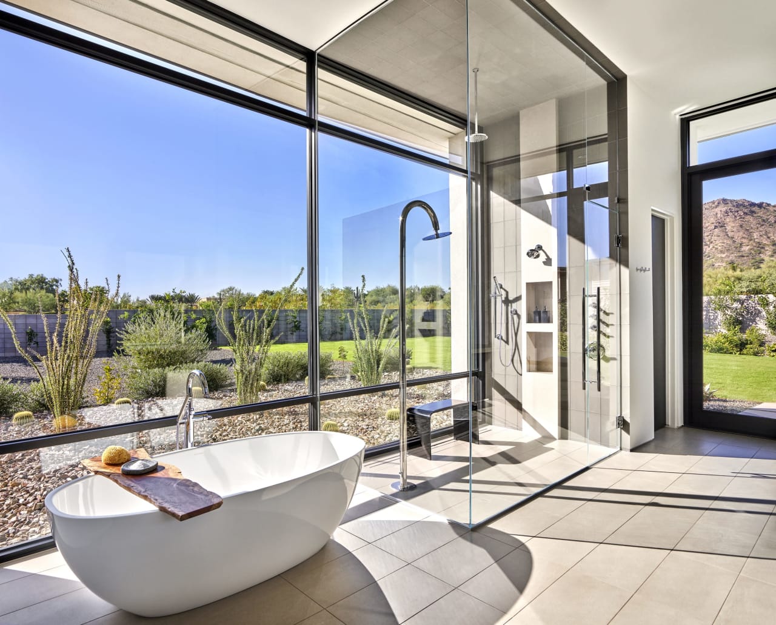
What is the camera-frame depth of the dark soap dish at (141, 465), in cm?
219.1
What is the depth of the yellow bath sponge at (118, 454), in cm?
226.6
